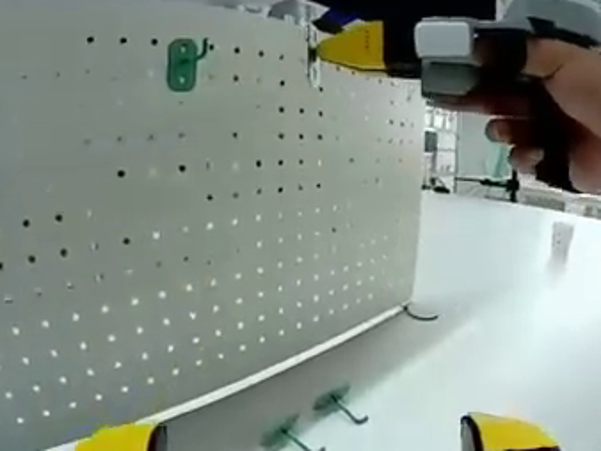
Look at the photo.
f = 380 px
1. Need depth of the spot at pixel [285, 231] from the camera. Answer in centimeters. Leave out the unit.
37.8
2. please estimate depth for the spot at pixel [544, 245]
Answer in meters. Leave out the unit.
0.950
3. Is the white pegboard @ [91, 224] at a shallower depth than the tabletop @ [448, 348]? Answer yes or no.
Yes.
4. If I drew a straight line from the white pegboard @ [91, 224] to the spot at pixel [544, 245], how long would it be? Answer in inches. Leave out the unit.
44.4
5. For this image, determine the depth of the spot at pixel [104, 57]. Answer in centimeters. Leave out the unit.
23.0
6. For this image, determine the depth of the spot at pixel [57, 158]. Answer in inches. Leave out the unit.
8.8
